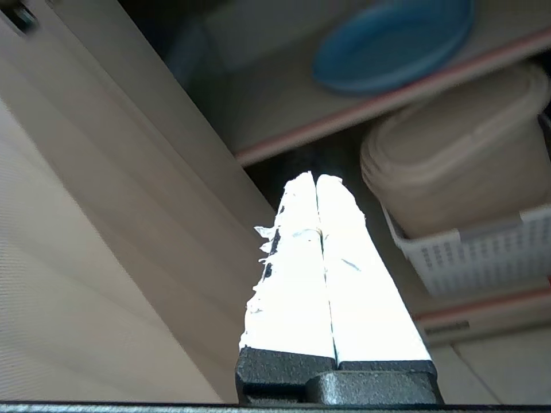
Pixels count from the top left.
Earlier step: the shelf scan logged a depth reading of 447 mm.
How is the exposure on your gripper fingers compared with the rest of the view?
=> The fingers are overexposed to bright white, while the rest of the view is much dimmer.
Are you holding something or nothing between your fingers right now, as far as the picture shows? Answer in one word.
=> Nothing
Where along the depth axis is the blue dish near <392, 45>, counting from the camera?
=> about 477 mm
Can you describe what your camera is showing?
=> My closed white-wrapped gripper fingers point towards shelves holding a blue dish and a beige container in a white perforated basket, with a pale panel on the left.
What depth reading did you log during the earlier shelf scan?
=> The shelf scan logged a depth reading of 447 mm.
